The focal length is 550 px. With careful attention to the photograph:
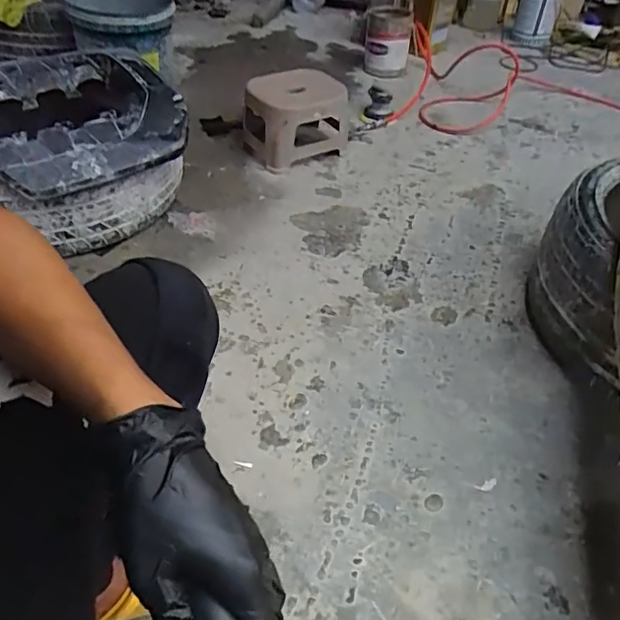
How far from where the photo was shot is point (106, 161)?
3.592 ft

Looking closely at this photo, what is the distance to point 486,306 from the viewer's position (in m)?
1.181

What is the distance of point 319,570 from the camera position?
0.770 m

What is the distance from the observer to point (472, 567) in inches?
30.91

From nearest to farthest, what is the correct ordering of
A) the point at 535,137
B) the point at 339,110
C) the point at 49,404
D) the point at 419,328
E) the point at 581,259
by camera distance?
the point at 49,404 < the point at 581,259 < the point at 419,328 < the point at 339,110 < the point at 535,137

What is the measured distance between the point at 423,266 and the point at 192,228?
544 mm

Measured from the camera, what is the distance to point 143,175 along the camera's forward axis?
1.179 m

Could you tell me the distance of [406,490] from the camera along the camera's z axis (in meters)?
0.865

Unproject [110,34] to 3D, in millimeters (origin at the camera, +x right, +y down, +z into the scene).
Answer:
(-538, -746, 1466)

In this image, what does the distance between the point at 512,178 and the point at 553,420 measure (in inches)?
31.53

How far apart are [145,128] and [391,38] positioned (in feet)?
4.253

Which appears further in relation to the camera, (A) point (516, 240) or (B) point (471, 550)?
(A) point (516, 240)

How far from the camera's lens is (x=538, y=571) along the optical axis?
79.0cm

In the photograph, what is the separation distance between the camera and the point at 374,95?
1788mm

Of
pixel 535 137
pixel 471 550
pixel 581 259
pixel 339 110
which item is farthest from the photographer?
pixel 535 137

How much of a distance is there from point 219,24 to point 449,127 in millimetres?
1172

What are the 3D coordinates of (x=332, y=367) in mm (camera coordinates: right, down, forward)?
(42, 106, 1031)

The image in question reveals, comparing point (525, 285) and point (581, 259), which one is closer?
point (581, 259)

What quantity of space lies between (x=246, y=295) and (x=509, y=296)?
1.843ft

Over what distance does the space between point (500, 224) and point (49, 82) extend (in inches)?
45.51

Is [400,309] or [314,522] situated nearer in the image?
[314,522]

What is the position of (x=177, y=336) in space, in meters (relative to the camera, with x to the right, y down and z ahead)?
(-0.108, 0.022, 0.448)

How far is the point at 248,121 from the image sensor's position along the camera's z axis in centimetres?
155.4
